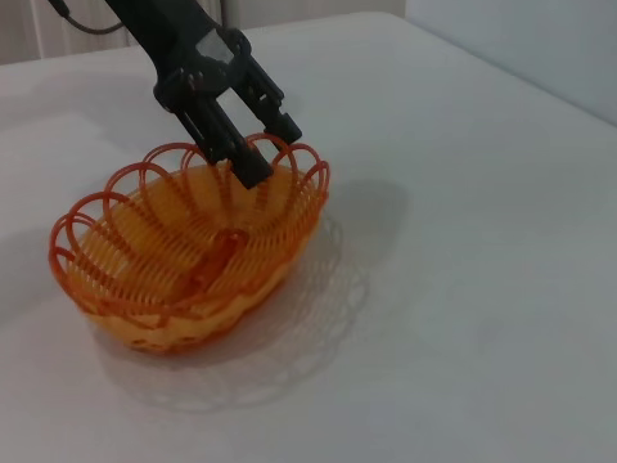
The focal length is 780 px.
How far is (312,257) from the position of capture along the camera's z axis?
496mm

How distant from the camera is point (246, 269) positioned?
46.2 cm

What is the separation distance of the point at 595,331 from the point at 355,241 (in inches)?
6.18

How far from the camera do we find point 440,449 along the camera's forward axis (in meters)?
0.36

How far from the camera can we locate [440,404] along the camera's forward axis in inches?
15.29

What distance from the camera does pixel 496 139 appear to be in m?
0.64

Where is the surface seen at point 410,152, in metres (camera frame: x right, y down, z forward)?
(0.081, -0.063, 0.619)

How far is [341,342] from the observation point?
428 millimetres

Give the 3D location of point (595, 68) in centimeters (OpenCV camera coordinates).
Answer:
(24.0, -13.6, 66.2)

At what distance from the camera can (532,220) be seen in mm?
532

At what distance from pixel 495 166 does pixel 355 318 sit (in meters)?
0.22

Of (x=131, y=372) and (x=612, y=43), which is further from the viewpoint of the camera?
(x=612, y=43)

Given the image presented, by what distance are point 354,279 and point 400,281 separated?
0.03m

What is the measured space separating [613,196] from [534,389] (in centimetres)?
21.7

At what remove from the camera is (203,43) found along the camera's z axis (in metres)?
0.46

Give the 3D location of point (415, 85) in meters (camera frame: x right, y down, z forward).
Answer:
(0.101, -0.137, 0.738)

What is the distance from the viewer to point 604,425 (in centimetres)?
37.7

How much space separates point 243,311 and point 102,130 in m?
0.29

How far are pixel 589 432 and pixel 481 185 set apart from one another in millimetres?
239

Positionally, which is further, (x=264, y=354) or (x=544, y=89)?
(x=544, y=89)

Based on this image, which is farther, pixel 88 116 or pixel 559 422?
pixel 88 116
